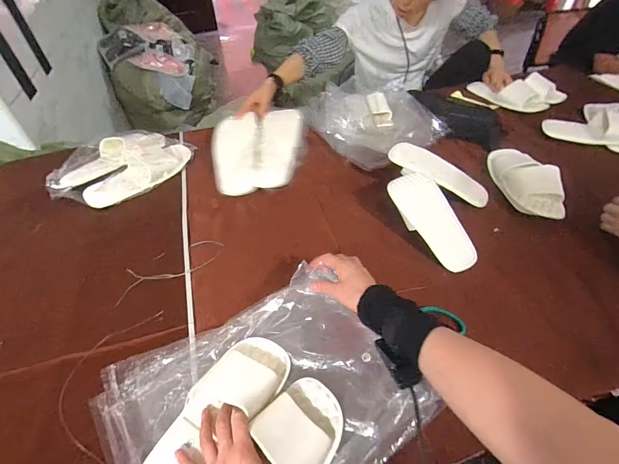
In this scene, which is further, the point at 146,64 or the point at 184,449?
the point at 146,64

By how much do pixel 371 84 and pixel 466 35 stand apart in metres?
0.405

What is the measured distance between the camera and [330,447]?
413mm

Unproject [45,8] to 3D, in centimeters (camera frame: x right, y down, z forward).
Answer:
(-119.9, -101.2, 150.6)

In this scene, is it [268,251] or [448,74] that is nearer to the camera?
[268,251]

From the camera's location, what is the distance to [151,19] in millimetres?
2291

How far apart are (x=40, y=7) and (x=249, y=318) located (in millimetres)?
1805

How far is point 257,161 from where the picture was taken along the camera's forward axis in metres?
0.812

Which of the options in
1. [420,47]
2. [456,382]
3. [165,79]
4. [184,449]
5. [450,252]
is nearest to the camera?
[456,382]

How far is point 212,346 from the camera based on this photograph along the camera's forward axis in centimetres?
51.4

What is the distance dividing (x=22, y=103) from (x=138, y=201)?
0.872m

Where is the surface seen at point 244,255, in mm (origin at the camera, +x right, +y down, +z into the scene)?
(-131, 48, 665)

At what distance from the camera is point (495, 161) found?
0.824m

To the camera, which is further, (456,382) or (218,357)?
(218,357)

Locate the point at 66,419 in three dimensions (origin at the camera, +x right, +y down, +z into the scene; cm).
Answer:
(-32.3, 25.0, 44.1)

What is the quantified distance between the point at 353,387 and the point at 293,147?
0.567 m

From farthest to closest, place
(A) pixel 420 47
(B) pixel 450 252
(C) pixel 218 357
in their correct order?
(A) pixel 420 47 → (B) pixel 450 252 → (C) pixel 218 357

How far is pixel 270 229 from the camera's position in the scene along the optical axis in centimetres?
70.2

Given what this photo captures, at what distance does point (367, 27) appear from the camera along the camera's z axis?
1115 millimetres

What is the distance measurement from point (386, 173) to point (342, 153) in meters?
0.143

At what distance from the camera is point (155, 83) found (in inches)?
79.39

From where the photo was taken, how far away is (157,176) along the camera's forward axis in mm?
817

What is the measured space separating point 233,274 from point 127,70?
2.034 metres
